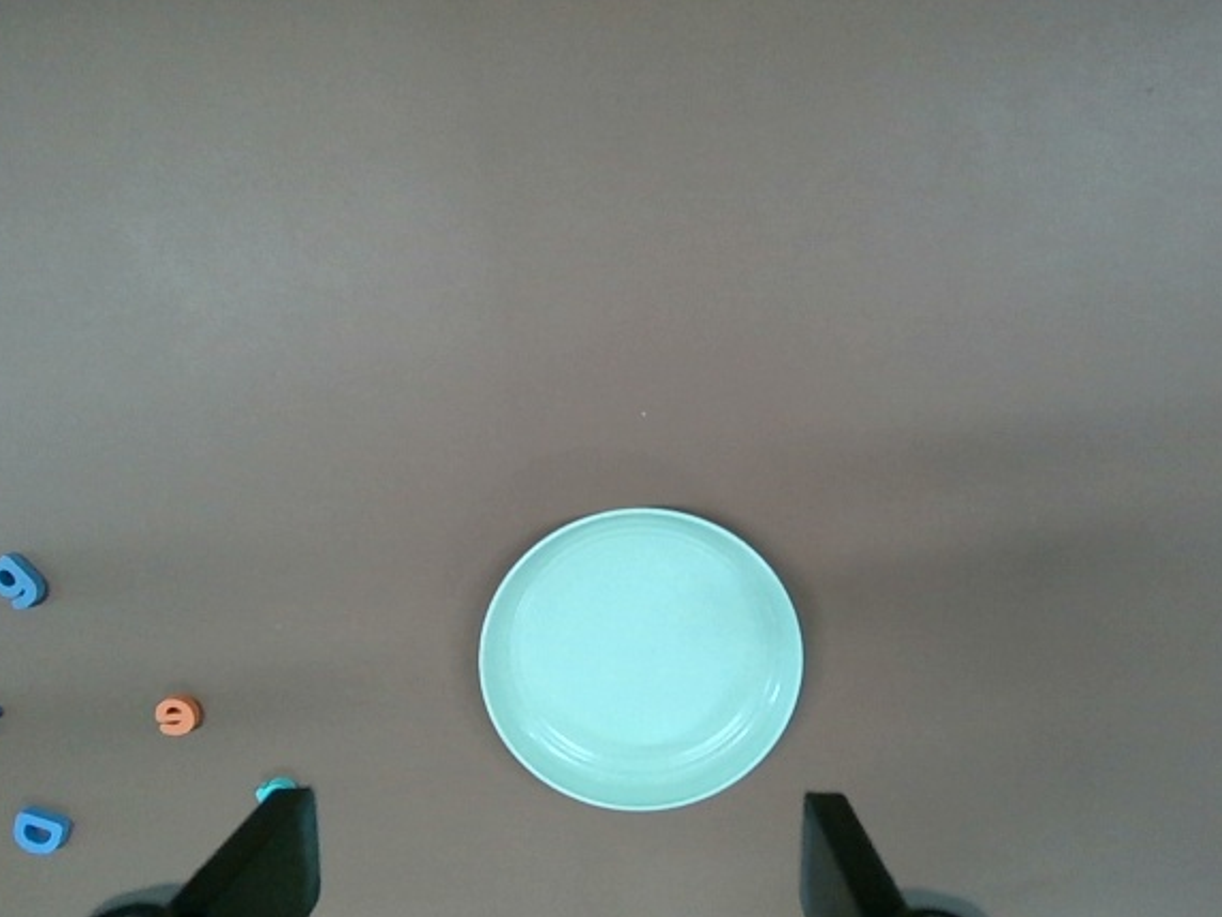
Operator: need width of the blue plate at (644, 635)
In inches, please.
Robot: Approx. 7.8 inches.
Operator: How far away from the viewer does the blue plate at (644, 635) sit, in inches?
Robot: Approx. 20.6 inches.
